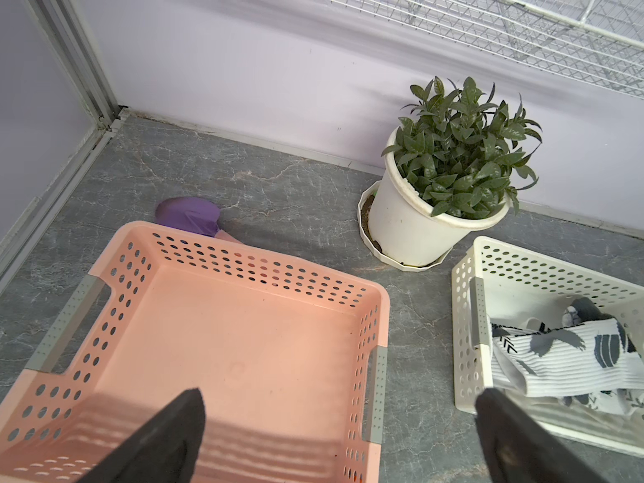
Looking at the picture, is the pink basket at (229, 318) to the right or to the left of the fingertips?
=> Left
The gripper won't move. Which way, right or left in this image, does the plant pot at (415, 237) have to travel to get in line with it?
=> Left
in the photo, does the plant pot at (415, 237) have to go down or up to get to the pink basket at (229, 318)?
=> Down
